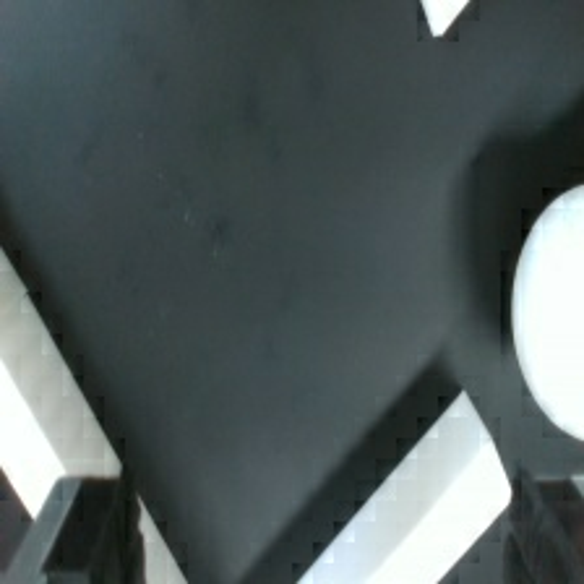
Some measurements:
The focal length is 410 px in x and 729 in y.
What's the depth of the point at <84, 92> in this frame? Roughly is fine.
180 mm
What distance separates the point at <235, 149> from the camera? Roughly is fine.
187 mm
Between the point at <22, 293> and the point at <116, 225>, how far is it? Roughly is fine.
46 mm
depth of the point at <22, 293>
Roughly is fine.
189 mm
What's the depth of the point at <116, 225> in this frame? Roughly is fine.
191 mm
Compute the norm of the vector from the point at <95, 269> to the point at <538, 230>. Roughly is fine.
198 mm
What distance separates the point at <95, 269> from the camera? Roughly is fine.
193 mm
